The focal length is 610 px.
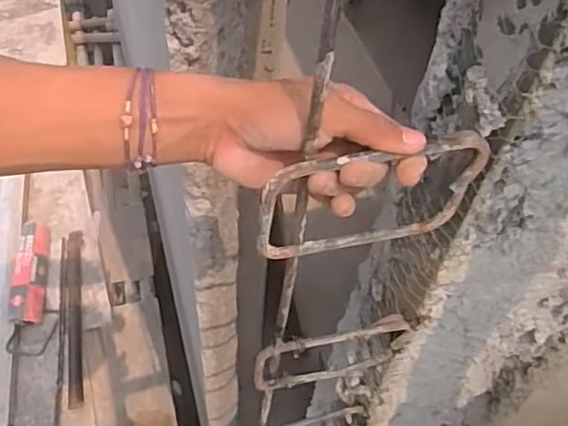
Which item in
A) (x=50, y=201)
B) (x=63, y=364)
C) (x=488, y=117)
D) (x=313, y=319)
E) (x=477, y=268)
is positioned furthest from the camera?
(x=50, y=201)

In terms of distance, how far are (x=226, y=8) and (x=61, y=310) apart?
1.07 m

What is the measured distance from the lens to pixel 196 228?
0.91 meters

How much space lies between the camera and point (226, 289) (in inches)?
44.40

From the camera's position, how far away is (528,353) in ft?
2.16

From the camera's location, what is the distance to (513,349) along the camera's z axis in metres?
0.65

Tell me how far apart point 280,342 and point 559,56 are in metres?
0.32

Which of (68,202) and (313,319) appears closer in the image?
(313,319)

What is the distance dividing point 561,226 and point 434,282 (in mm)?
107

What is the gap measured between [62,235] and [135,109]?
1387mm

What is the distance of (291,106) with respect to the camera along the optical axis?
0.35 metres

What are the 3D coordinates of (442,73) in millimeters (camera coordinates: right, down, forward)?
(107, -94, 418)

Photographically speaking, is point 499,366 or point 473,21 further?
point 499,366

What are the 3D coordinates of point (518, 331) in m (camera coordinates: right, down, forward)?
(0.233, 0.118, 0.617)

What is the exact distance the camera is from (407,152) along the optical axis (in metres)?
0.36

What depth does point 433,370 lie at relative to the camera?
26.91 inches

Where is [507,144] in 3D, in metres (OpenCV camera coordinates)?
(0.139, -0.043, 0.386)

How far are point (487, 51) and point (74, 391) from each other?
4.153ft

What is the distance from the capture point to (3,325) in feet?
4.77

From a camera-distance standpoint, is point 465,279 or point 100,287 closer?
point 465,279

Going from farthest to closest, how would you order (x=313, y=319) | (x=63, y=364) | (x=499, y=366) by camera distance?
1. (x=63, y=364)
2. (x=313, y=319)
3. (x=499, y=366)

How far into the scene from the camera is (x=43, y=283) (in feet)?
4.97

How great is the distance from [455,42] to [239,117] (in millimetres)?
160
